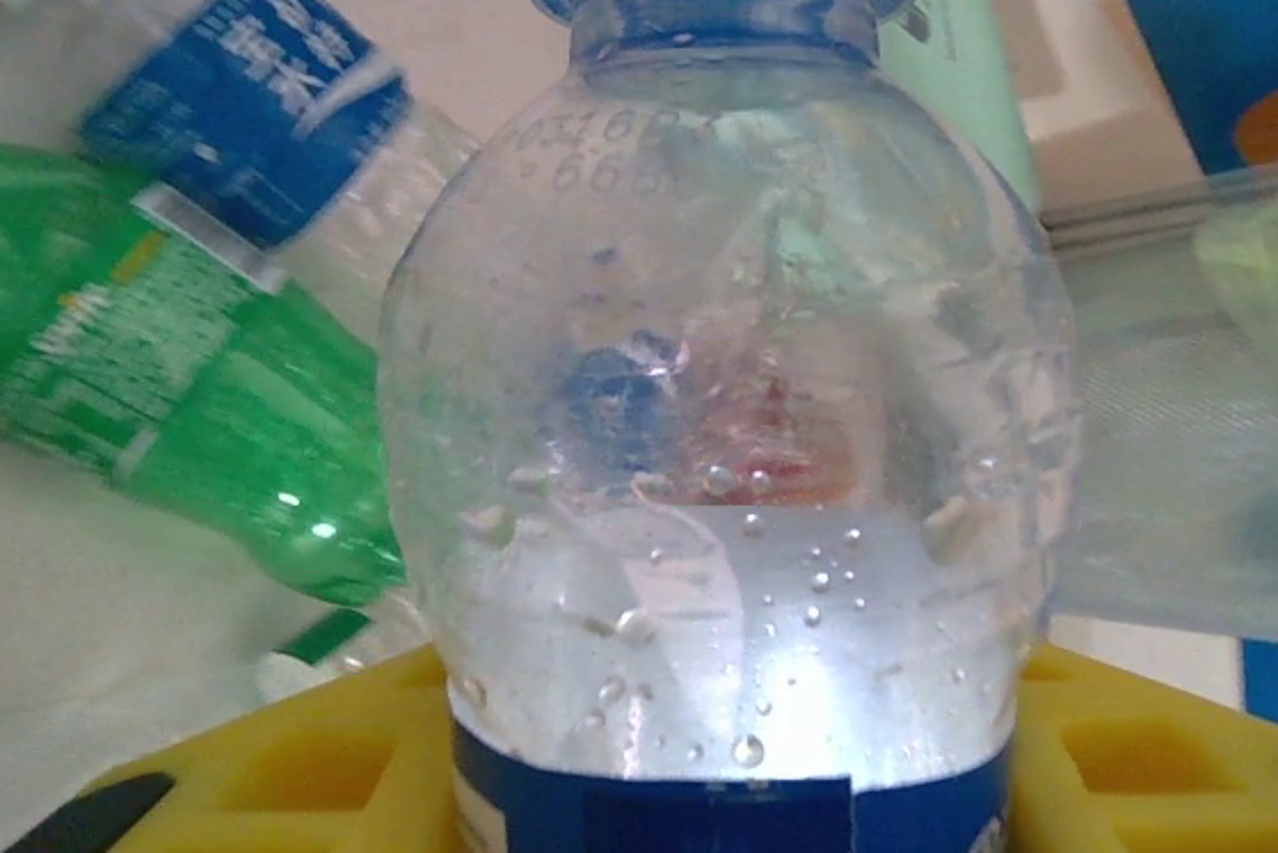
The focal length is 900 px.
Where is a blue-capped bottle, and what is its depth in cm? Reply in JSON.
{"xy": [728, 408], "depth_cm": 6.4}
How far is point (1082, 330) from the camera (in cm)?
47.9
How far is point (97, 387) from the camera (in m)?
0.171
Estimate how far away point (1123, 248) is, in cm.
49.9
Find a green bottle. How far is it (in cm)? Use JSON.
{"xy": [190, 376], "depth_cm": 17.8}
